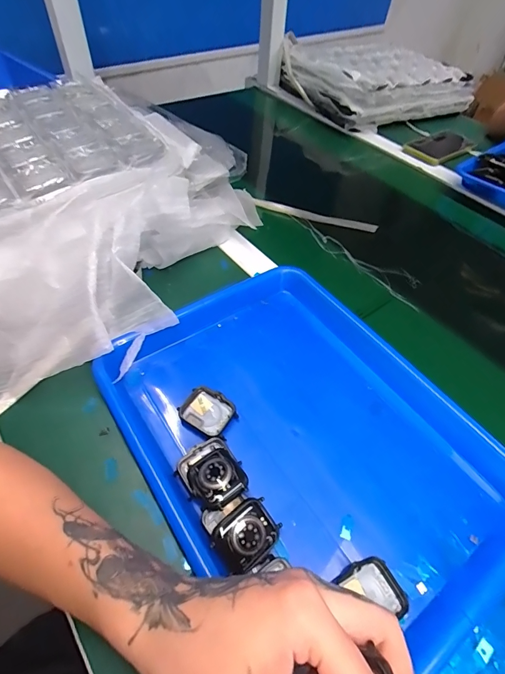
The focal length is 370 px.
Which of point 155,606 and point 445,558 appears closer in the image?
point 155,606

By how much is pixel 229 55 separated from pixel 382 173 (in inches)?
41.16

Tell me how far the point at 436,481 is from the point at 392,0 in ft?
6.563

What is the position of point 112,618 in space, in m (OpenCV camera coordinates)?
(-0.068, 0.137, 0.179)

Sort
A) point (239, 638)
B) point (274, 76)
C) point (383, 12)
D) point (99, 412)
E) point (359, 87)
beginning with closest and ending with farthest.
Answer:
point (239, 638)
point (99, 412)
point (359, 87)
point (274, 76)
point (383, 12)

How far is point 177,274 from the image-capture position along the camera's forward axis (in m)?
0.458

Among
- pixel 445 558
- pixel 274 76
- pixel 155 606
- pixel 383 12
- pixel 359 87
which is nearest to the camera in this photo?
pixel 155 606

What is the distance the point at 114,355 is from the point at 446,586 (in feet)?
1.023

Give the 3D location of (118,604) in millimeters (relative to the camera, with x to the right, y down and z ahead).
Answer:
(-66, 132, 181)

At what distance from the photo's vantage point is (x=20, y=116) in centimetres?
44.8

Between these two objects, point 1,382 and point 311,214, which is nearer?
point 1,382

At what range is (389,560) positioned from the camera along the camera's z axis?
270 millimetres

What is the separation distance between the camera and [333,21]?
1292 millimetres

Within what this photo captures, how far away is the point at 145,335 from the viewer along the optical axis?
35.7cm

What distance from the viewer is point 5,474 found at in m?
0.238

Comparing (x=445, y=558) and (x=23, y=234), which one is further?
(x=23, y=234)

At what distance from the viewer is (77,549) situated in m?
0.202

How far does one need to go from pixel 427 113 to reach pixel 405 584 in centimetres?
86.1

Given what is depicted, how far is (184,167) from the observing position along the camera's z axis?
0.415 meters

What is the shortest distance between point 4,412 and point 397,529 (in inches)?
13.75

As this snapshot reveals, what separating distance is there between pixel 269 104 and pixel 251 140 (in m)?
0.103

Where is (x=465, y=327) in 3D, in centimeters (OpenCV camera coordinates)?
(51.0, -2.2, 88.0)

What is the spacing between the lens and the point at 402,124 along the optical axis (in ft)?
2.528
